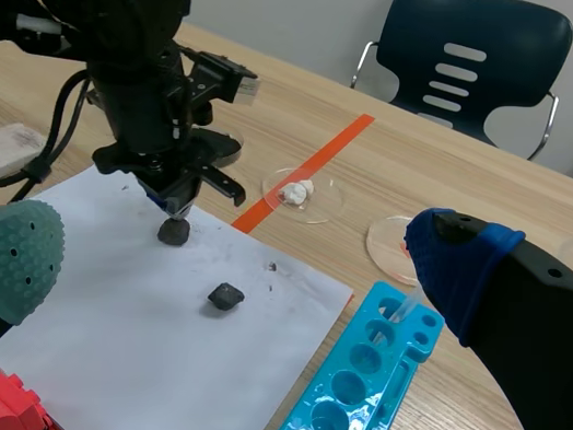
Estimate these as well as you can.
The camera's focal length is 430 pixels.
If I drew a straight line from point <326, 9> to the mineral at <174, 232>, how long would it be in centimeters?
106.6 cm.
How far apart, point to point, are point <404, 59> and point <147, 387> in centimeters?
105.6 cm.
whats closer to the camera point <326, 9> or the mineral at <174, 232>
The mineral at <174, 232>.
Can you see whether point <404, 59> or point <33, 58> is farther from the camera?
Point <404, 59>.
